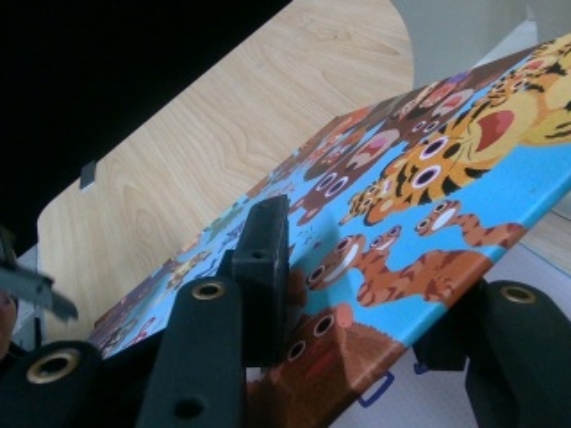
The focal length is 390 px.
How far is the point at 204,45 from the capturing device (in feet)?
2.229

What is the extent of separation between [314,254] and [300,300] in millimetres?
26

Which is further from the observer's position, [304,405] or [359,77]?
[359,77]

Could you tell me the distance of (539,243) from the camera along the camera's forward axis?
0.199 metres

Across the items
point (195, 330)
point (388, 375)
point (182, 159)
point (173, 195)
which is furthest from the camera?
point (182, 159)

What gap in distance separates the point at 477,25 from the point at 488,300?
270mm

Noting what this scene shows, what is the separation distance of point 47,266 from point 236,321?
16.75 inches

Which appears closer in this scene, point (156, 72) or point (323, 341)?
point (323, 341)

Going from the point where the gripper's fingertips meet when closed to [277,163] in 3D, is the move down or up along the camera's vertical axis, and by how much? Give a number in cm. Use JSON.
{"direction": "up", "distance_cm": 5.0}

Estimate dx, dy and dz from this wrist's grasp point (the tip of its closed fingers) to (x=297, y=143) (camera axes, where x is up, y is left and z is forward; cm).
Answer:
(6.8, 0.3, 22.6)

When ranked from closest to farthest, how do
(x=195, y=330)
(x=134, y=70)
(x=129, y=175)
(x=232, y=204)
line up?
1. (x=195, y=330)
2. (x=232, y=204)
3. (x=129, y=175)
4. (x=134, y=70)

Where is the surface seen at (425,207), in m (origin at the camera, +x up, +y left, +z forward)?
(0.001, -0.031, 0.084)

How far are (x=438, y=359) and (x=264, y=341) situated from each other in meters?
0.037

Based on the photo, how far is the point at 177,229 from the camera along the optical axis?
34.8 cm

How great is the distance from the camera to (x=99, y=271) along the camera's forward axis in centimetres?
36.5

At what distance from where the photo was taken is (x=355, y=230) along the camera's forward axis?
10.4 centimetres

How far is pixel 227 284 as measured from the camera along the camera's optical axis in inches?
2.99

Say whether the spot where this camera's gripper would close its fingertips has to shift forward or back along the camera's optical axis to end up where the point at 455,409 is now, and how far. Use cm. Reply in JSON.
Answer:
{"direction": "forward", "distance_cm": 5.7}

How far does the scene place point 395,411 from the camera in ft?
0.590

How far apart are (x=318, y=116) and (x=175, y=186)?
15.6 cm

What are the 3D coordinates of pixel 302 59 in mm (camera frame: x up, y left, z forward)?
(166, -19, 416)

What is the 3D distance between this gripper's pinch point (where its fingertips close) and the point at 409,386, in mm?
113

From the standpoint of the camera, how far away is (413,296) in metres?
0.066

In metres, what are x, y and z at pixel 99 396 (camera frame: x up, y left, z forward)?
(-0.027, 0.027, 0.058)

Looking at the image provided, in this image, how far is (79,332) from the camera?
0.329 m

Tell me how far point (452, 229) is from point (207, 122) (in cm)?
39.3

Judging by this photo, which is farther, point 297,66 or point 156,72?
point 156,72
